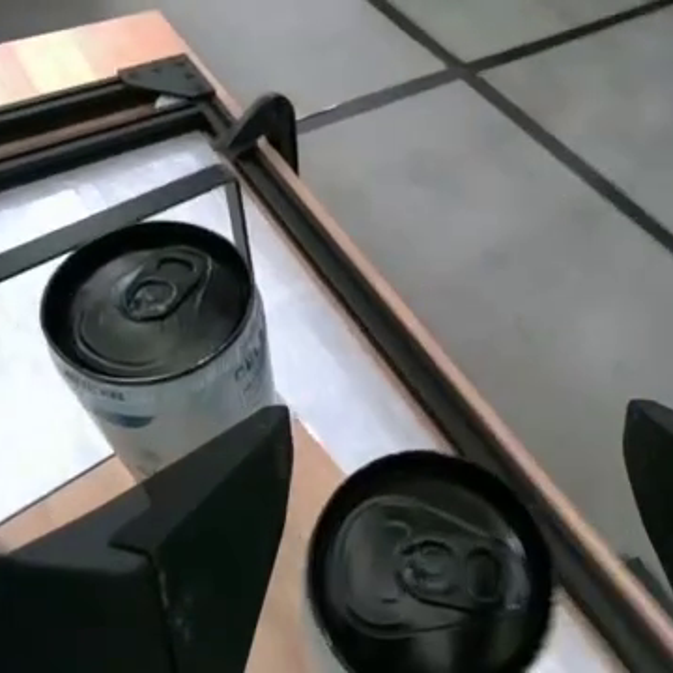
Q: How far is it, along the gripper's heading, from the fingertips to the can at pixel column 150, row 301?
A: Approximately 5.9 centimeters.
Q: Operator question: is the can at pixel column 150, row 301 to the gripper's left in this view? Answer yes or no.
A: Yes
